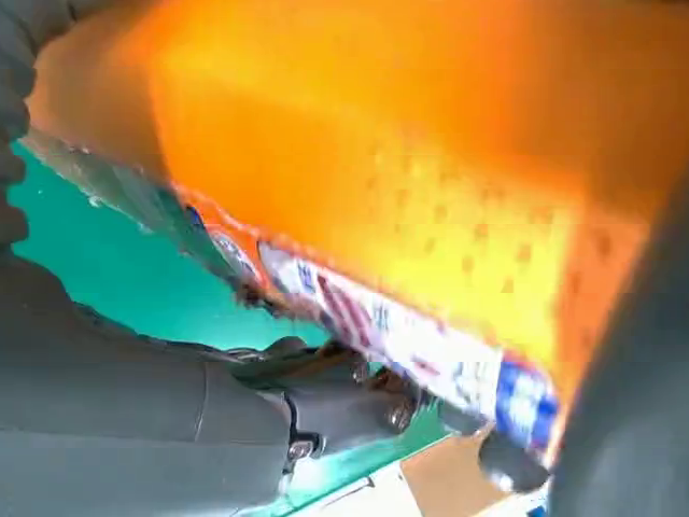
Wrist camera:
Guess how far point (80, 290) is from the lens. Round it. approx. 29 cm
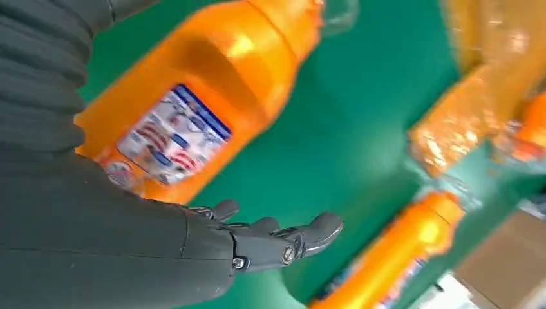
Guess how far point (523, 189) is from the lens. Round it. approx. 58 cm
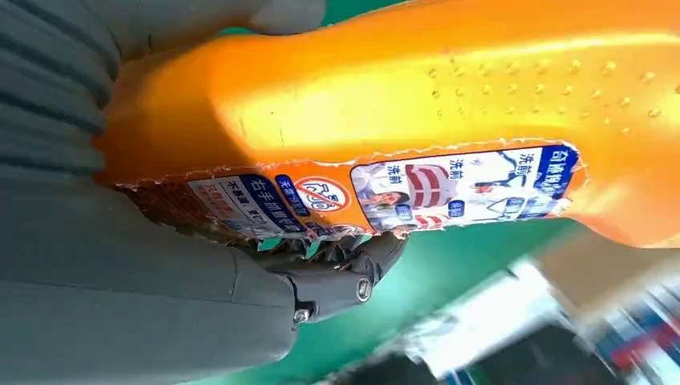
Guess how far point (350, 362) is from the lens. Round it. approx. 72 cm
